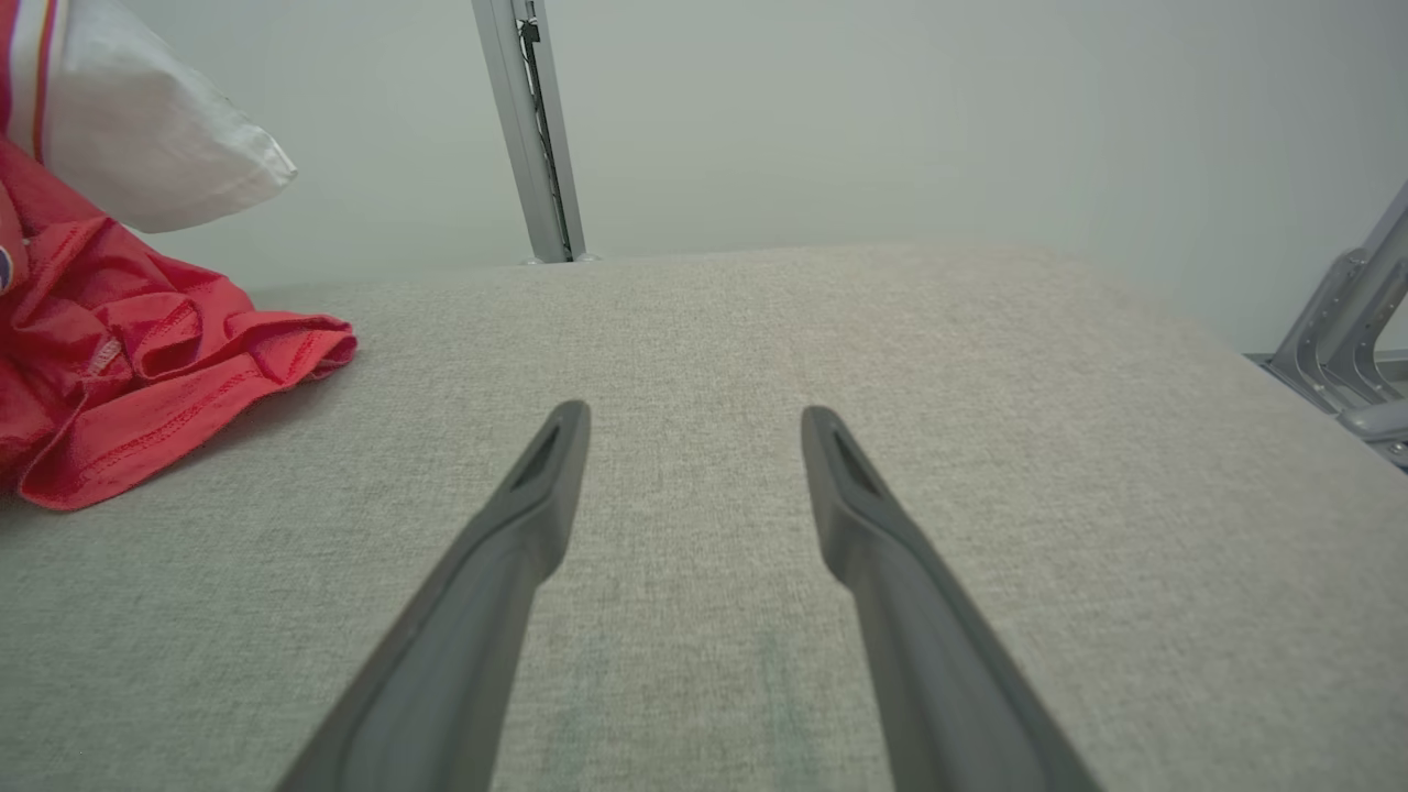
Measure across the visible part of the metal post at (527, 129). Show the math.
Real span ≈ 6.5 cm
Edge pixels: (503, 134), (564, 123)
Apparent span = √((564 − 503)² + (134 − 123)²) = 62 px
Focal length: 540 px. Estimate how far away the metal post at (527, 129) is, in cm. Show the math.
Distance from the camera = focal length × real span / apparent span = 540 × 6.5 / 62 = 56.6 cm
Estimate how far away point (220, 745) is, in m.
0.129
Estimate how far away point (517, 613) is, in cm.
7.2
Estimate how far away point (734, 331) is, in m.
0.267
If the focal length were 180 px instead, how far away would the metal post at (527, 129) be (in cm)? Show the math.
Distance from the camera = focal length × real span / apparent span = 180 × 6.5 / 62 = 18.9 cm
